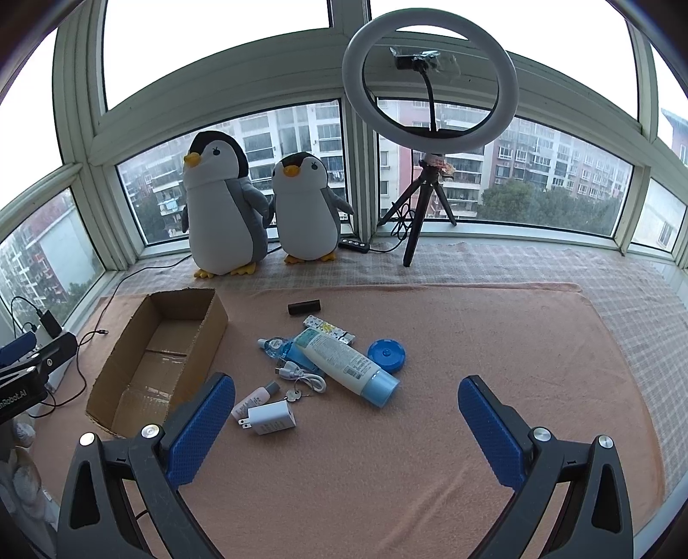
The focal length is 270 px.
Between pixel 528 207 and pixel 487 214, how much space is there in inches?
5.27

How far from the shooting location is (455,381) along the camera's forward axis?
0.310m

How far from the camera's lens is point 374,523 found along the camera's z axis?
0.192m

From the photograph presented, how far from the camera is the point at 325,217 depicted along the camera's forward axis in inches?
18.75

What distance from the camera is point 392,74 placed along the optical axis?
12.77 inches

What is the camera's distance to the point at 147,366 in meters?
0.344

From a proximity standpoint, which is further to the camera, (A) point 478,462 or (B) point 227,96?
(B) point 227,96

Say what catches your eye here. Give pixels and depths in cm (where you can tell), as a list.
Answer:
- pink bottle (254, 398): 29.3 cm
- white plug (271, 419): 25.8 cm
- white cable (301, 376)
- blue round lid (387, 355): 33.6 cm

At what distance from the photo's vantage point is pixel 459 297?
0.423m

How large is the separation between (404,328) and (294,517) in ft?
0.959

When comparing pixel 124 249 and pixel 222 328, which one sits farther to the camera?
pixel 124 249

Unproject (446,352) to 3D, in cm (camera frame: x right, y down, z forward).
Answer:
(13.9, 7.4, 34.6)

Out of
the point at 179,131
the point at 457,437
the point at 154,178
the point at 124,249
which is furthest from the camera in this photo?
the point at 124,249

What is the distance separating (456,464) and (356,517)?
121 mm

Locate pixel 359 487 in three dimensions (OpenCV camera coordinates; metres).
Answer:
(0.014, 0.195, 0.225)

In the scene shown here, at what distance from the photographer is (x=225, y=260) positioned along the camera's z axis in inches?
19.64

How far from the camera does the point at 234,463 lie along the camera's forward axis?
244mm

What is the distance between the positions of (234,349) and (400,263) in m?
0.342
